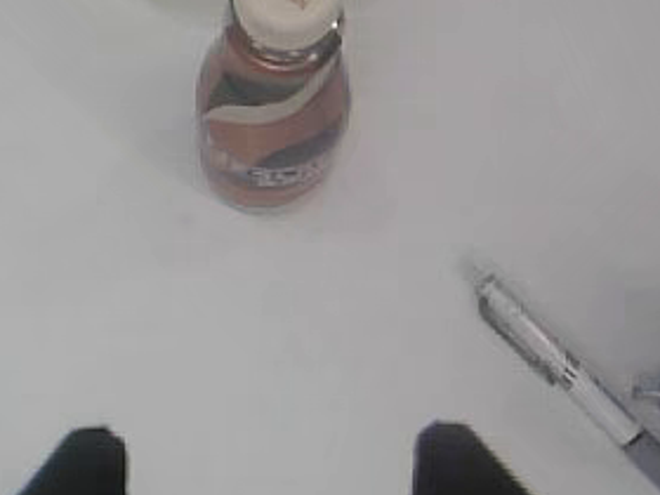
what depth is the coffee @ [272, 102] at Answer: 38.0 centimetres, roughly.
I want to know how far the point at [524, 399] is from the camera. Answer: Depth: 47.8 centimetres.
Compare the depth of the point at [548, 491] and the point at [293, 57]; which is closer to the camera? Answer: The point at [293, 57] is closest.
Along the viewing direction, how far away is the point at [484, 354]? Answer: Depth: 48.1 centimetres.
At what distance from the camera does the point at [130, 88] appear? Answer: It's 49.3 centimetres away.
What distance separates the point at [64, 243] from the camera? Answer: The depth is 47.5 centimetres.
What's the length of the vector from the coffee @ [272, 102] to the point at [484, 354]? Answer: Around 15.8 centimetres, point to point.
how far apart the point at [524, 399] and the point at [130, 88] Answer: I get 20.9 centimetres.
